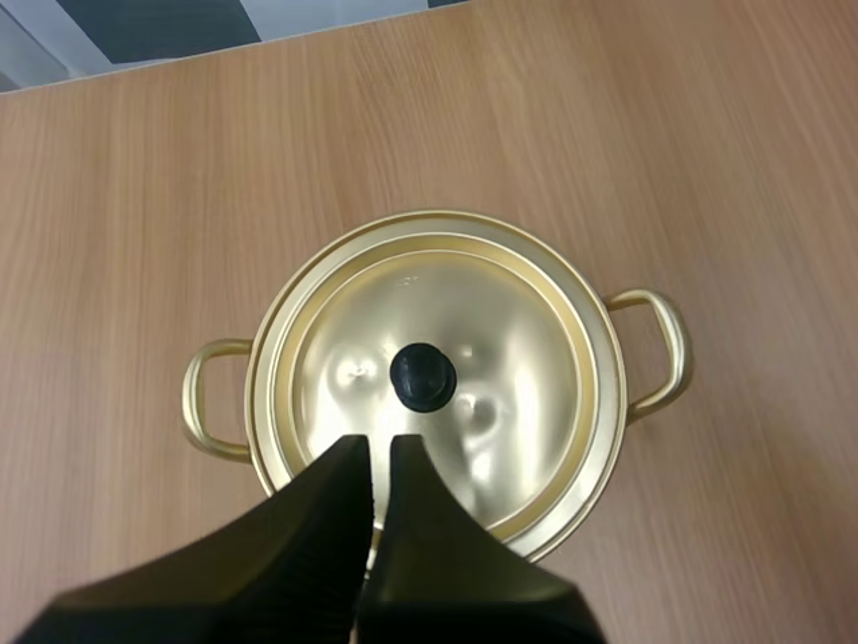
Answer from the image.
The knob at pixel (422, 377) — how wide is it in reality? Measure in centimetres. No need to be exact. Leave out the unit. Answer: 3
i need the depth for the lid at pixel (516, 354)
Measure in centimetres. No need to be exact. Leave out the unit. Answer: 24
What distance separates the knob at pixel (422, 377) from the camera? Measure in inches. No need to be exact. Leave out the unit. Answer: 8
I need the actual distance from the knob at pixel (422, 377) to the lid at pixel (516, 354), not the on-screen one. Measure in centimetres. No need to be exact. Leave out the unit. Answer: 5
